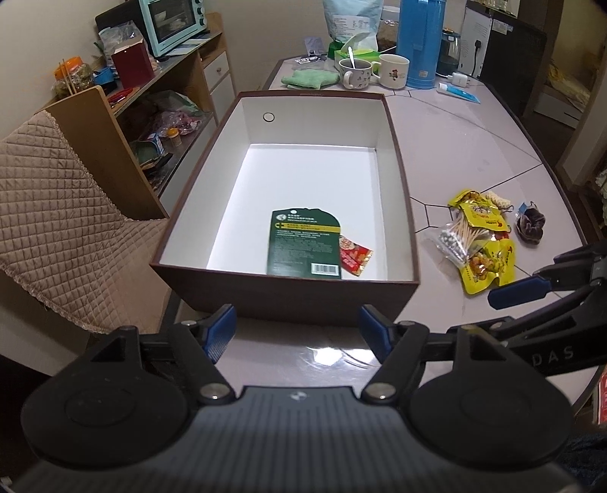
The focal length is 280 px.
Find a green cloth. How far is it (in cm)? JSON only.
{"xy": [309, 77], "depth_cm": 64.8}
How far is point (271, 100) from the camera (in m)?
0.437
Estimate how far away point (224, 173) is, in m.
0.411
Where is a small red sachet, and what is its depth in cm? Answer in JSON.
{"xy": [354, 257], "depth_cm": 35.5}
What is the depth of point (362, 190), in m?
0.435
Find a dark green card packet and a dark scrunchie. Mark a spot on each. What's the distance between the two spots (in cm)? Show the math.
Dark green card packet: at (303, 242), depth ≈ 34.9 cm
Dark scrunchie: at (531, 228), depth ≈ 34.1 cm
Difference in the image plane ≈ 37.2 cm
Depth difference = 34.9 - 34.1 = 0.8 cm
Distance = √(difference in the image plane² + depth difference²) = √(37.2² + 0.8²) = 37.2 cm
